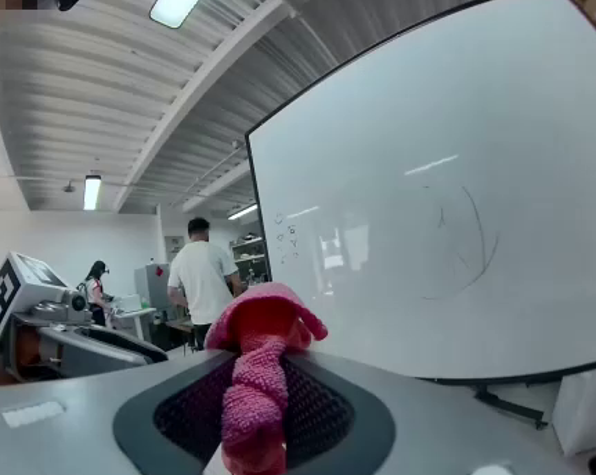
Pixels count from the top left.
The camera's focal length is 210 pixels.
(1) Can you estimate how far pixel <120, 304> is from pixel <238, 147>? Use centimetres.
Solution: roughly 283.3 centimetres
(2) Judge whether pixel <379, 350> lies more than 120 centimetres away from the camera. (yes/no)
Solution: no
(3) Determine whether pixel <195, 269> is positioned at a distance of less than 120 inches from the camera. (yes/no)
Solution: yes
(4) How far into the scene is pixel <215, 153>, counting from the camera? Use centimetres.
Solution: roughly 266.9 centimetres
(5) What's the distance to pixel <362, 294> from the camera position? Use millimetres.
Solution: roughly 561 millimetres
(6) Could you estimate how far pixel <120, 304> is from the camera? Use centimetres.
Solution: roughly 229.5 centimetres
